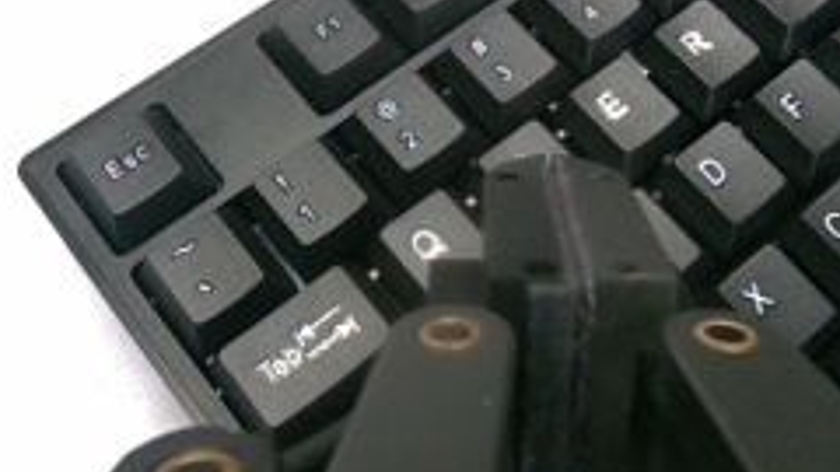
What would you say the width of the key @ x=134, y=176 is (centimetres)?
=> 1.8 centimetres
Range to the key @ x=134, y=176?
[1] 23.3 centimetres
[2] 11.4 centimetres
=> 2
